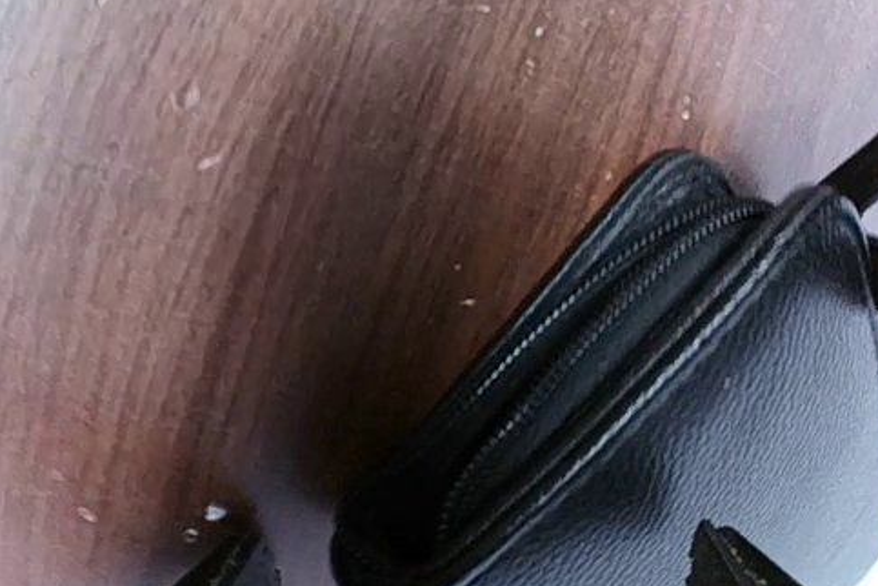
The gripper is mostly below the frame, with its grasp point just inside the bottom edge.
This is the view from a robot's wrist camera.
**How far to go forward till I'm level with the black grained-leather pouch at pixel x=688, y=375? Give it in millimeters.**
15mm in the pointing direction.

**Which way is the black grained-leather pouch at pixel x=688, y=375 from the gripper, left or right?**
Right, judging by the image.

